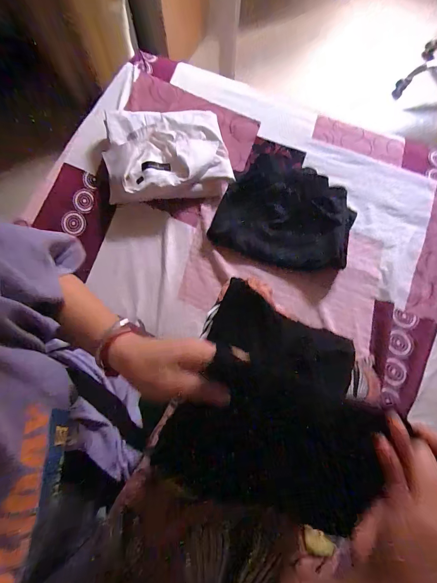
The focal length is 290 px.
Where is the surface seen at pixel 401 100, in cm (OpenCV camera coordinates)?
(104.0, -108.6, 167.6)

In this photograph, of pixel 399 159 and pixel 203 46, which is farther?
pixel 203 46

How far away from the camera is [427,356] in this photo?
588 mm

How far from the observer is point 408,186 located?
2.261ft

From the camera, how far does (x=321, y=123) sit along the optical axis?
0.738 meters

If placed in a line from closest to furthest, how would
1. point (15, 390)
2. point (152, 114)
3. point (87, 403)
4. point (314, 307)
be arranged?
point (15, 390)
point (87, 403)
point (314, 307)
point (152, 114)

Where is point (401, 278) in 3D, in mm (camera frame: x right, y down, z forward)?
(386, -27, 623)

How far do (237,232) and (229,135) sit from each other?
9.90 inches

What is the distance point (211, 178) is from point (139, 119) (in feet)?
0.697

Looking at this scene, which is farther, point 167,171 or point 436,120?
point 436,120

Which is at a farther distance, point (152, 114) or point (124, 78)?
point (124, 78)

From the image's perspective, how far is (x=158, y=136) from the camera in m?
0.641

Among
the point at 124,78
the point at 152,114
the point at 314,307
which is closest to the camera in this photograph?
the point at 314,307

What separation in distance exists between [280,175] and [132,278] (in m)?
0.394

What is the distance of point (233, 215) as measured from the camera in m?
0.644

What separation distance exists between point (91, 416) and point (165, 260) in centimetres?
33.9

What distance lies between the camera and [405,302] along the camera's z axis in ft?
2.005

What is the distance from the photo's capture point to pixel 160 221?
2.124 ft

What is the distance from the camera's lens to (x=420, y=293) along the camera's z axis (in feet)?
2.023

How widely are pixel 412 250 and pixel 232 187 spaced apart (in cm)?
41.6

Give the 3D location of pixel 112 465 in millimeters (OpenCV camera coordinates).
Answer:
(-143, 236, 399)

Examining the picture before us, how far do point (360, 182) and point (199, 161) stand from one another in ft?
1.245

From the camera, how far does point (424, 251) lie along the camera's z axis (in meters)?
0.639
